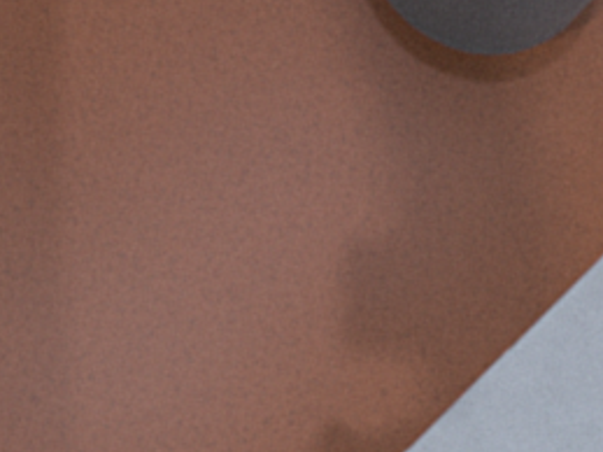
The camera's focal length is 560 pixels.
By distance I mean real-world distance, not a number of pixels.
* **straight-line distance the spot at pixel (476,126) to the spot at pixel (597,427):** 107.1cm
* **the spot at pixel (238,115) camera range:** 22.5cm
* **the spot at pixel (24,26) depth value:** 22.6cm
* **farther from viewpoint the spot at pixel (259,385) vs the spot at pixel (597,427):** the spot at pixel (597,427)
* **the spot at pixel (115,220) observed depth:** 21.4cm
* **Euclidean the spot at pixel (280,64)–the spot at pixel (259,385):** 12.4cm
